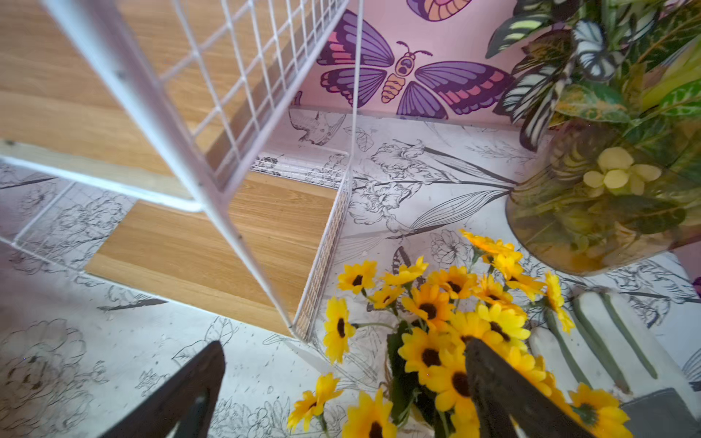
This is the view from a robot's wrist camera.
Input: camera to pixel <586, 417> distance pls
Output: It's 159 mm away.
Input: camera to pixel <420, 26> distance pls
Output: It's 375 mm away.
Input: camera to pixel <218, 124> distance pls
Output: It's 70 mm away.
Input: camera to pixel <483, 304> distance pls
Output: It's 165 mm away.
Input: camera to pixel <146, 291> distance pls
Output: It's 294 mm away.
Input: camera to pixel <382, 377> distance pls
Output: It's 256 mm away.
